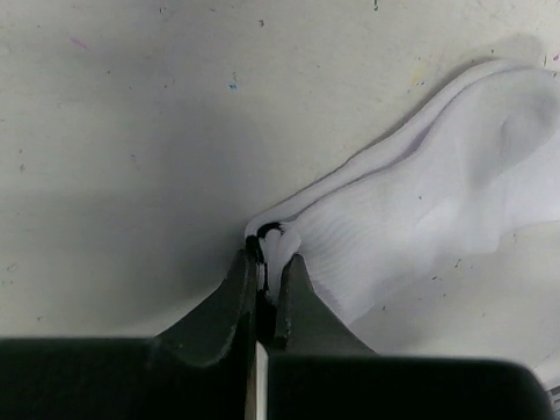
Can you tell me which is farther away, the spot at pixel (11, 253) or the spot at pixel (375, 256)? spot at pixel (375, 256)
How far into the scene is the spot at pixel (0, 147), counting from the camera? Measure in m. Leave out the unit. 0.101
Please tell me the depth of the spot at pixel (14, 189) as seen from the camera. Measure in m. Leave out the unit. 0.108
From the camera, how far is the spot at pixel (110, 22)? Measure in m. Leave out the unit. 0.098
